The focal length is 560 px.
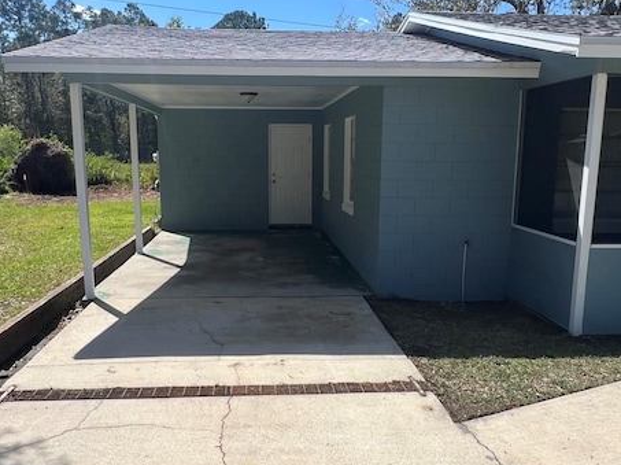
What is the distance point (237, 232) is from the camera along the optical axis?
11432 millimetres

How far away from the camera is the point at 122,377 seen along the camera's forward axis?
13.9 ft

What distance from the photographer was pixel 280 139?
11.5 metres

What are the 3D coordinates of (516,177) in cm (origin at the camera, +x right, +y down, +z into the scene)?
(238, -63, 653)

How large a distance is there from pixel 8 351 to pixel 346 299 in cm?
352

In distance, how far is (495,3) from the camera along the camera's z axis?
18136 millimetres

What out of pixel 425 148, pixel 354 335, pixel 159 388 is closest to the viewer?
pixel 159 388

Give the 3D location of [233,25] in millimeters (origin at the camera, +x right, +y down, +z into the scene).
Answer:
(-7558, -20278, 55604)

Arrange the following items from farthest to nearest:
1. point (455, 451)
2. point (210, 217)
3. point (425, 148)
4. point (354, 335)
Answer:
1. point (210, 217)
2. point (425, 148)
3. point (354, 335)
4. point (455, 451)

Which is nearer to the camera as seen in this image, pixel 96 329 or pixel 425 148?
pixel 96 329

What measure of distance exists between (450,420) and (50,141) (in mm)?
18297

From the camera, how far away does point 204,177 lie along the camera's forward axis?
1143 centimetres

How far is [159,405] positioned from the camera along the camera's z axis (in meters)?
3.78

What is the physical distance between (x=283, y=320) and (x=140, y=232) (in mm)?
4500

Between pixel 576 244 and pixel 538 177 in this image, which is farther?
pixel 538 177

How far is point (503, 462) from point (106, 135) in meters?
45.4

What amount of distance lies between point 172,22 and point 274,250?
37.9 m

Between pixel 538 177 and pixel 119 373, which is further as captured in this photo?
pixel 538 177

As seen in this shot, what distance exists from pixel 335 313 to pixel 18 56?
399 centimetres

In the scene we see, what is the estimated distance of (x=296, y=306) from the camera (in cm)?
623

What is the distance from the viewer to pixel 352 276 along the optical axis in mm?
7707

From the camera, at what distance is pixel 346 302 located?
6.41m

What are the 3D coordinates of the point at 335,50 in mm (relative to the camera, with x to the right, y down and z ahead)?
(285, -2117, 6594)
